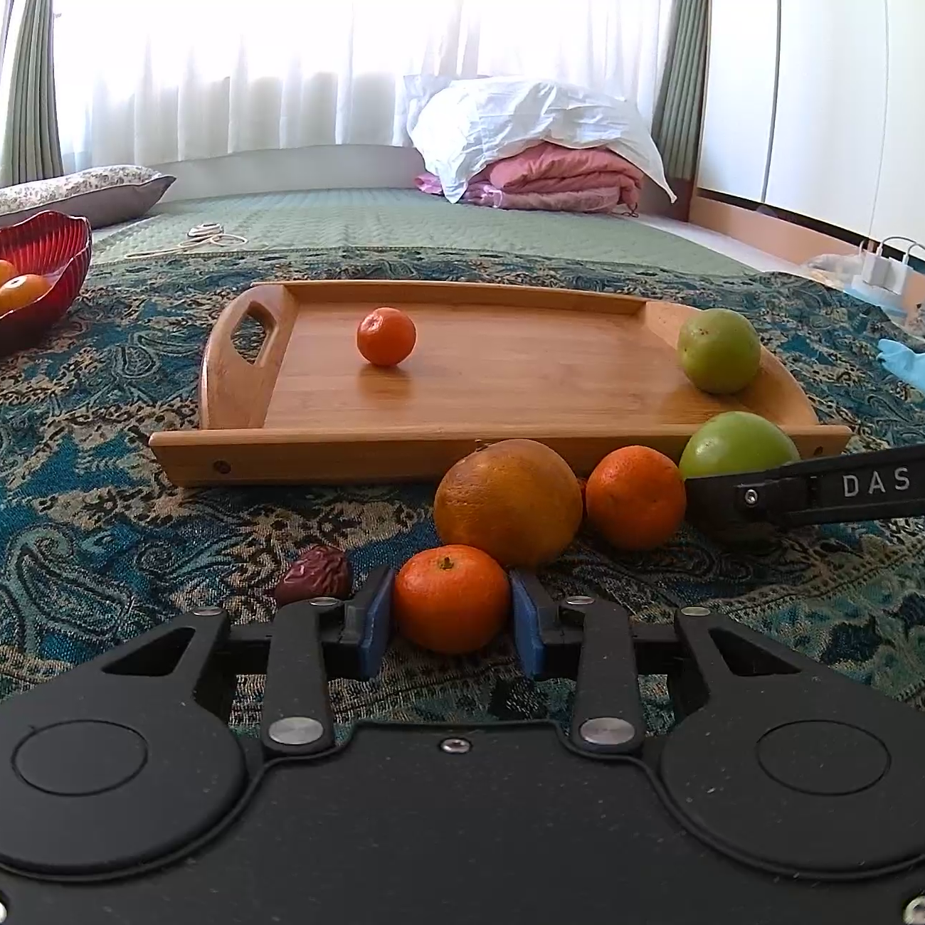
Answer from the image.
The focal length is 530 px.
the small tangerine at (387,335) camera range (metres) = 0.30
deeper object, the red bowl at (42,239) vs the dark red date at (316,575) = red bowl
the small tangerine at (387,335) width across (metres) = 0.03
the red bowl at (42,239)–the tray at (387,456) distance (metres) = 0.52
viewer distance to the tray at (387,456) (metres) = 0.22
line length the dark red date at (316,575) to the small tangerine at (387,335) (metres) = 0.18
